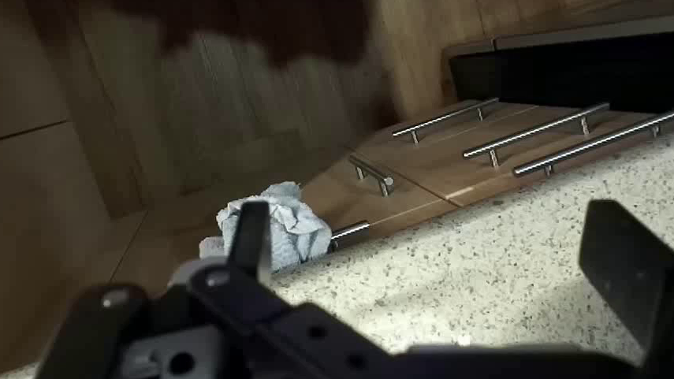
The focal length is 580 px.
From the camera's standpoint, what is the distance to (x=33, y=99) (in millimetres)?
997

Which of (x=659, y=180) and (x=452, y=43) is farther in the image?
(x=452, y=43)

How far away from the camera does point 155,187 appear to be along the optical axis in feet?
4.324

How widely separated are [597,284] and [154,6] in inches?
49.25

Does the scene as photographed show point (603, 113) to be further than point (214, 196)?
No

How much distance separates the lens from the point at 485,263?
51.0 cm

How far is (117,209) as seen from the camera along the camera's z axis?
4.276ft

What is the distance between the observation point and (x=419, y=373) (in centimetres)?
8.3

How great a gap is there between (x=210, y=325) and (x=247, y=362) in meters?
0.013

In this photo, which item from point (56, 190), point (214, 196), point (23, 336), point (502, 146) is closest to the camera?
point (23, 336)

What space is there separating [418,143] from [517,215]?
51.4cm

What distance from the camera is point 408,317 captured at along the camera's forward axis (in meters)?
0.504

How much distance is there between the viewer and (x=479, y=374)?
3.66 inches

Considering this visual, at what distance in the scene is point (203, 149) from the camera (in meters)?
1.325

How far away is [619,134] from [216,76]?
0.907 metres

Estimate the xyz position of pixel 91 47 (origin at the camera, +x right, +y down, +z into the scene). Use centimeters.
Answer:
(-52.9, -30.5, 121.9)

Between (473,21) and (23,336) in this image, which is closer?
(23,336)

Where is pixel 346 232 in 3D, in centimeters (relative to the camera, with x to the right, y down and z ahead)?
(0.9, 4.1, 54.6)

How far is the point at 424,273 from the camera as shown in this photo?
0.499 metres

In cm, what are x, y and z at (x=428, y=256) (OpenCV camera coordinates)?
(7.8, 5.7, 49.7)

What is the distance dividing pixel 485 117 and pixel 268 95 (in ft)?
1.700

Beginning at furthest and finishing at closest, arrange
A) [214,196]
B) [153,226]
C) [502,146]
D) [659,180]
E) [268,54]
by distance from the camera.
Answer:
[268,54] → [214,196] → [153,226] → [502,146] → [659,180]

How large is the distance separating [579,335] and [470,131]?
0.481 meters
